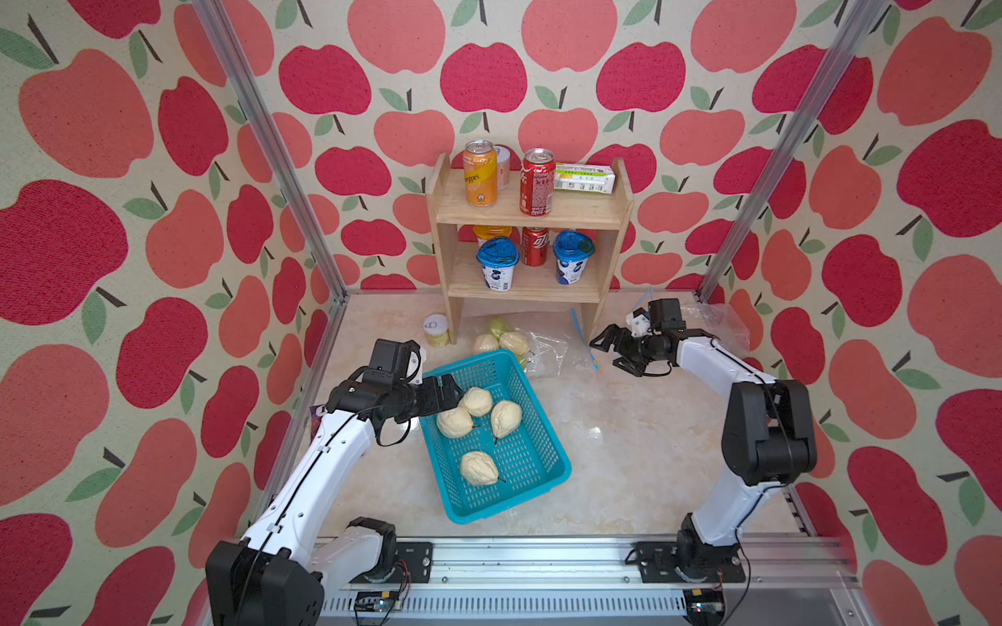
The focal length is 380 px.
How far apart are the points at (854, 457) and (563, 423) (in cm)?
56.6
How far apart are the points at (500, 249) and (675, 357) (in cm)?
44.1
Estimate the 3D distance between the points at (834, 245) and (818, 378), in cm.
27.8
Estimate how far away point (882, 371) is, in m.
0.672
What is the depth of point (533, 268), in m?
0.988
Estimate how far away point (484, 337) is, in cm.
101.6
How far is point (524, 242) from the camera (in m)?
0.936
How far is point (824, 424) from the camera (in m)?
0.805
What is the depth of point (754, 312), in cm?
102.3
